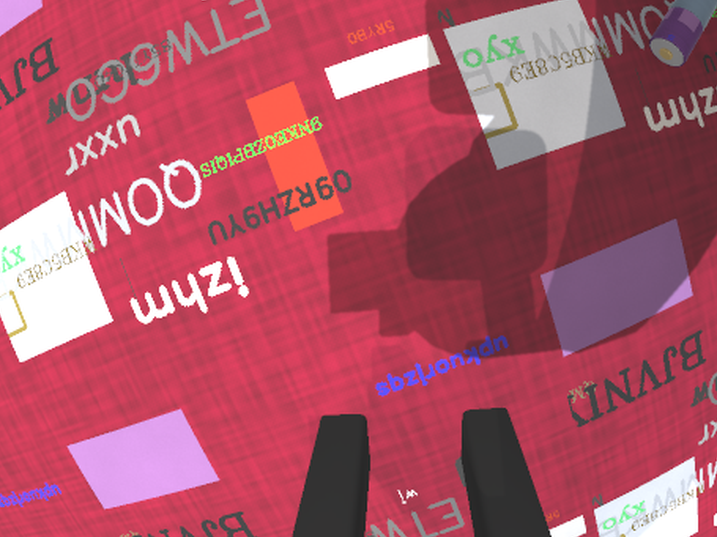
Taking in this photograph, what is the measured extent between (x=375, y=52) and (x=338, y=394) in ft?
0.35

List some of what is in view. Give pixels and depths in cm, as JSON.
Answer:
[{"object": "battery", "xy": [690, 11], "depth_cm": 12.2}]

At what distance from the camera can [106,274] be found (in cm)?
15.0

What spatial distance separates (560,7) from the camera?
137 millimetres

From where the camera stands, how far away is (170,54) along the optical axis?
140 mm

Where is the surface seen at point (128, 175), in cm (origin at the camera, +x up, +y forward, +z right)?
(3.0, 14.5, -7.4)

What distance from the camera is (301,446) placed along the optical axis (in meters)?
0.16

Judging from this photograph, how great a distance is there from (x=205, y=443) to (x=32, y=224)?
0.10 meters

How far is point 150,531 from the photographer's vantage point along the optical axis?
164mm

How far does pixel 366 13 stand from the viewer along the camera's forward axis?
0.14 meters

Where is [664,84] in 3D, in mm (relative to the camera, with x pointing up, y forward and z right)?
(65, 140, 105)

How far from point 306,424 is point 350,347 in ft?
0.10

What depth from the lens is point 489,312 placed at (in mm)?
151

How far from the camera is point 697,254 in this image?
148mm

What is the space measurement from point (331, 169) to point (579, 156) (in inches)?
3.08
